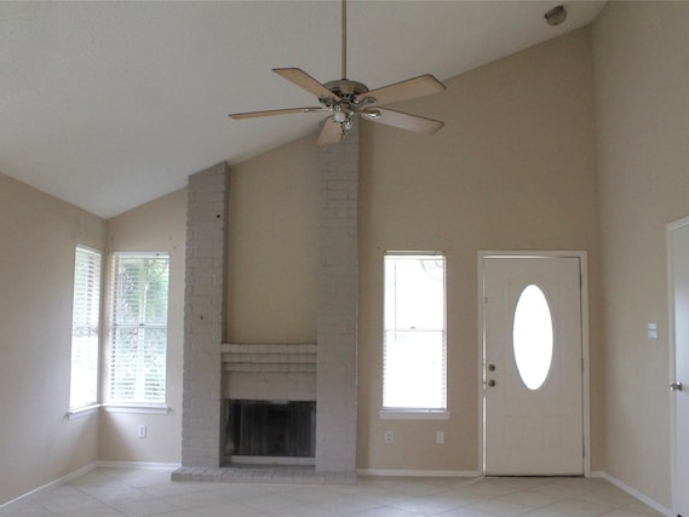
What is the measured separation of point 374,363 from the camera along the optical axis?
588cm

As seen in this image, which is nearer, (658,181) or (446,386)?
(658,181)

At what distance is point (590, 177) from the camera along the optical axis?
5.98 m

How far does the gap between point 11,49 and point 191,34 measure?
3.28 feet

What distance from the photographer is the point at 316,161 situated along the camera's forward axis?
6.07m

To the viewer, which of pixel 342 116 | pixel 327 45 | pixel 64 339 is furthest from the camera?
pixel 64 339

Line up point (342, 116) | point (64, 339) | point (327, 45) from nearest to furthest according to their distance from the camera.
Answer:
1. point (342, 116)
2. point (327, 45)
3. point (64, 339)

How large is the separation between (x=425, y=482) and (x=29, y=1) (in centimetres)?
460

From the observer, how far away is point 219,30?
3840 mm

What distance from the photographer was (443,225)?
5.97 metres

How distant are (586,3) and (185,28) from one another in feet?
11.6

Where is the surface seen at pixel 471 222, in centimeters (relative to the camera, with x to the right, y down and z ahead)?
(116, -33, 597)

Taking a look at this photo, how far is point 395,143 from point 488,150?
0.86 meters

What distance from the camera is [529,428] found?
5.81 m

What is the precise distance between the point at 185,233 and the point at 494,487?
3546 millimetres

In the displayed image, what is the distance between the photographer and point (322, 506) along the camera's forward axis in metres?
4.86

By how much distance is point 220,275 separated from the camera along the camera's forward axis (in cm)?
583

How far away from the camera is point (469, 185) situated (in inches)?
236

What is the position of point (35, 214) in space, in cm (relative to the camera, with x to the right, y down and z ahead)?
(-238, -34, 494)

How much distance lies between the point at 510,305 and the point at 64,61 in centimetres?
417

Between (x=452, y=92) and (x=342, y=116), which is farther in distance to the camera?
(x=452, y=92)

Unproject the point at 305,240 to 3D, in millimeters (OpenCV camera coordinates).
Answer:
(-361, -169, 6028)
